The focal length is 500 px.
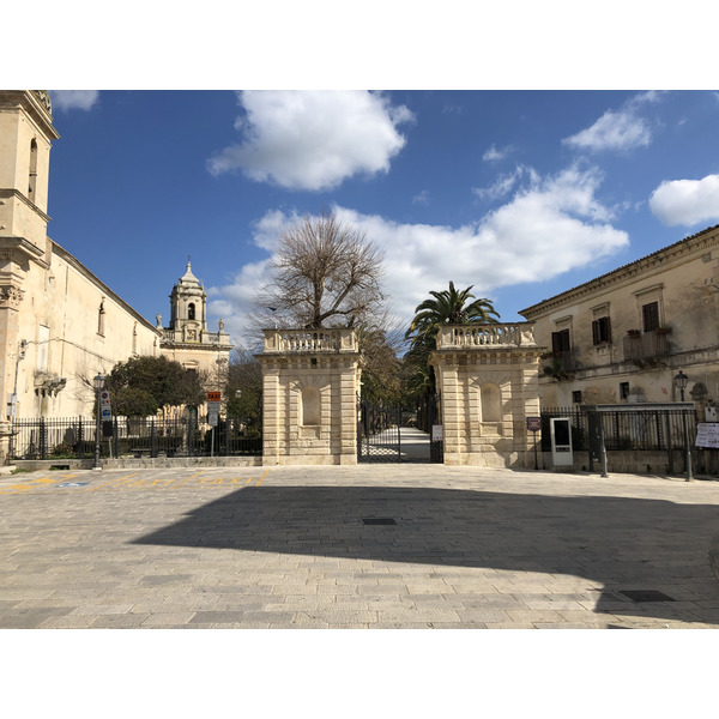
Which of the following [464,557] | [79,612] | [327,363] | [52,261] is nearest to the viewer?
[79,612]

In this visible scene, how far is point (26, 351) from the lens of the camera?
2317 cm

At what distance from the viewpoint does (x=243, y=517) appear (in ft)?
30.0

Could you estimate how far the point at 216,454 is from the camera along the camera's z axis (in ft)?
67.5

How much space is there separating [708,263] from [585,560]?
19.3 metres

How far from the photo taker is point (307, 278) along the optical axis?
26.2 meters

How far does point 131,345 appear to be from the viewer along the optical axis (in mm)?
46469

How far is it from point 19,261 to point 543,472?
22.9 m

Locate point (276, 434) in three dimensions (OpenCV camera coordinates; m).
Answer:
(-3.03, 2.72, 18.34)

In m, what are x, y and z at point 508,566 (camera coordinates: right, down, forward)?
(1.76, 2.43, 5.95)

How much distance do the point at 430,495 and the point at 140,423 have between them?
1890 centimetres

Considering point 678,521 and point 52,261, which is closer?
point 678,521

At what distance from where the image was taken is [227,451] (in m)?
19.3

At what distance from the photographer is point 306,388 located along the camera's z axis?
18.5m

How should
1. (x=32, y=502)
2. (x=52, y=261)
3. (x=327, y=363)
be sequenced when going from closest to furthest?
(x=32, y=502)
(x=327, y=363)
(x=52, y=261)

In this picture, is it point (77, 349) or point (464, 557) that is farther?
point (77, 349)

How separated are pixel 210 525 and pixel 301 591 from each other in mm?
3900

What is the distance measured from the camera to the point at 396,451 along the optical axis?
23.8 m

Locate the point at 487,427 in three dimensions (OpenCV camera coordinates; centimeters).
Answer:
(457, 242, 1806)

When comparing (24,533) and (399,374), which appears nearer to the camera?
(24,533)

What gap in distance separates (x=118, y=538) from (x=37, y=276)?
21.9m

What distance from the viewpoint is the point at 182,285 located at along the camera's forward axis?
65375mm

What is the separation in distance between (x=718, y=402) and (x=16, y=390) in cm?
2916
